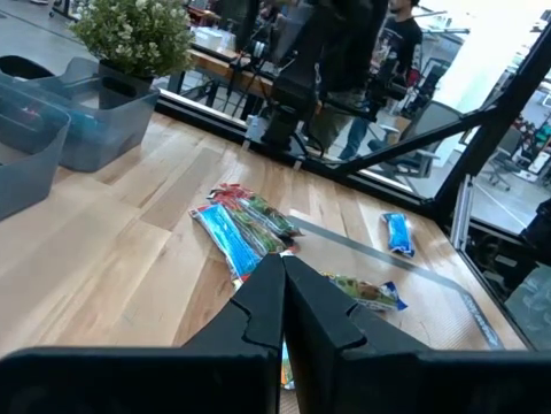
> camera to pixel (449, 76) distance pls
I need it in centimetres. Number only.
392.3
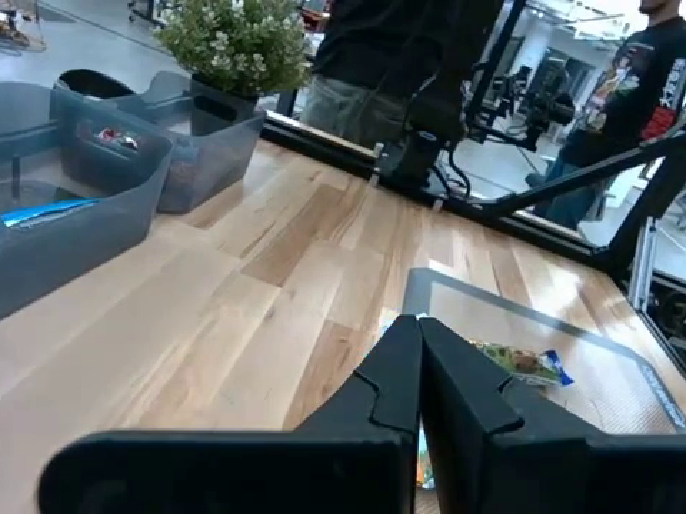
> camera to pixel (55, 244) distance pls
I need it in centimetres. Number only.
30.5
